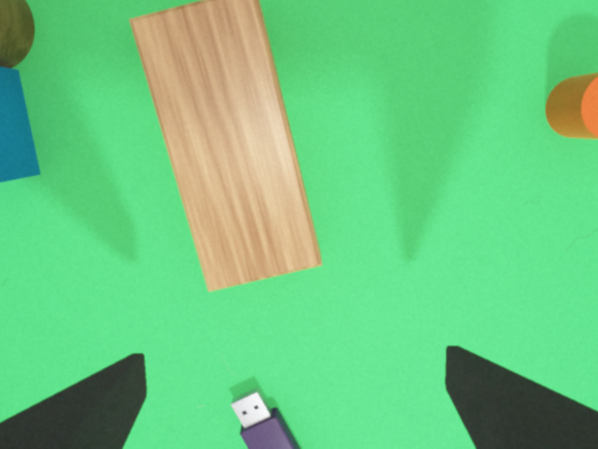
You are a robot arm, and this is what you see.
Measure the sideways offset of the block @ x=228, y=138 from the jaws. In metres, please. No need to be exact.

It comes to 0.02 m to the left.

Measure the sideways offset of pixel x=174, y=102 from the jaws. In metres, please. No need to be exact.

It comes to 0.04 m to the left.

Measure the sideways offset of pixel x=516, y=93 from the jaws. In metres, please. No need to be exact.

It comes to 0.08 m to the right.

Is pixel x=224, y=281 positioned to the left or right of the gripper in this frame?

Left, I think.

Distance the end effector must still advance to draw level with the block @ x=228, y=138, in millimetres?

20 mm along the approach axis.

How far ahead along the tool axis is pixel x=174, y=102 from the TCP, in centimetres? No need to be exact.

2 cm ahead.

